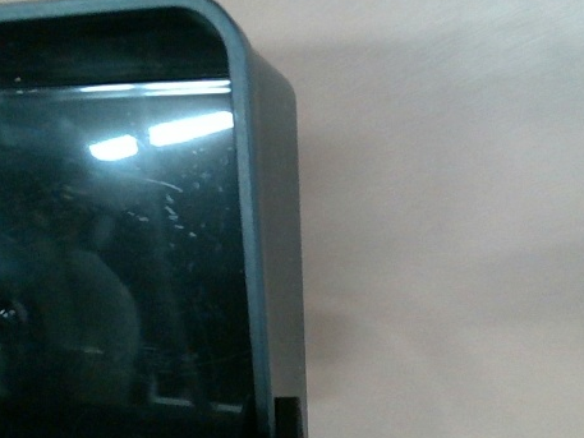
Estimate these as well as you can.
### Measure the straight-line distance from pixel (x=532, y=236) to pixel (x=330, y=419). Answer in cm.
Roughly 14.6 cm.

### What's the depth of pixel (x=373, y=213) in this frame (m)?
Roughly 0.243 m.

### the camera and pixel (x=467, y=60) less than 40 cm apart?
Yes.

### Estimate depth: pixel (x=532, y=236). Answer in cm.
Roughly 23.7 cm.

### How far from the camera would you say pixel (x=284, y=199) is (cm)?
Roughly 14.1 cm.

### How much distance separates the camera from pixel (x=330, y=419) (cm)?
Roughly 27.3 cm.

